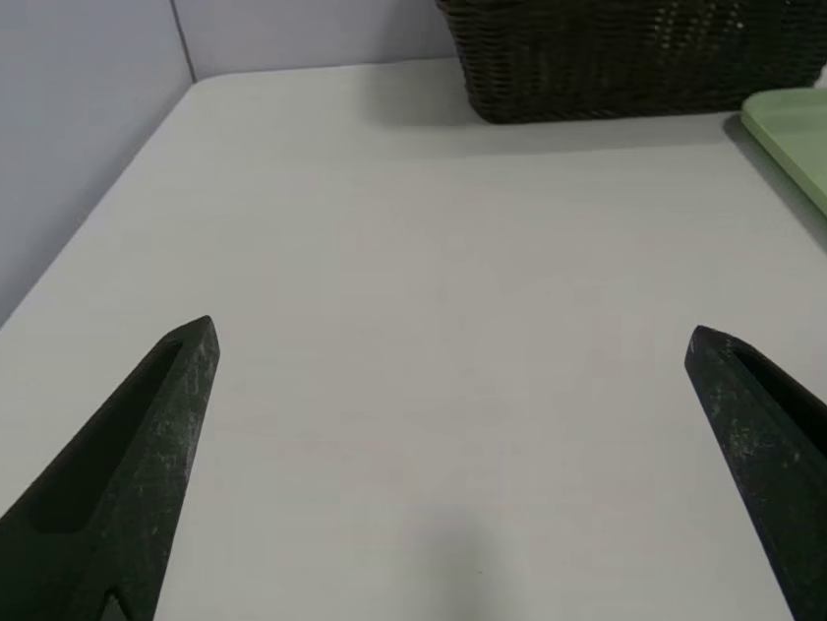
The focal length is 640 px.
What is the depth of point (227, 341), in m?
0.30
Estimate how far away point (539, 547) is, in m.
0.20
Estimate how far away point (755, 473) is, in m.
0.10
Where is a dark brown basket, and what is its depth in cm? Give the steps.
Pixel: (566, 60)
Edge pixels: (461, 61), (826, 61)
Apparent size = 826 − 461 = 365 px
Actual size ≈ 23.9 cm
Depth = focal length × actual size ÷ apparent size = 640 × 23.9 ÷ 365 = 41.9 cm
